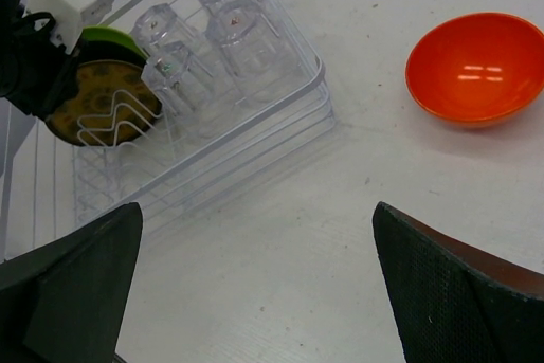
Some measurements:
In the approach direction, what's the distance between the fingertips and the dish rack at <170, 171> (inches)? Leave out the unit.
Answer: 5.8
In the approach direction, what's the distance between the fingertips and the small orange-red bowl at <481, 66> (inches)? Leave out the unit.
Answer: 8.7
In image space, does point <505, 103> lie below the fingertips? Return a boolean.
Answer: False
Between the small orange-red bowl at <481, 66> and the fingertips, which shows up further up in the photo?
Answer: The small orange-red bowl at <481, 66>
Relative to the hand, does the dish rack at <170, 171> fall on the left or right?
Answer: left
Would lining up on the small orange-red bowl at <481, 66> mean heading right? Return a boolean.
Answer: True
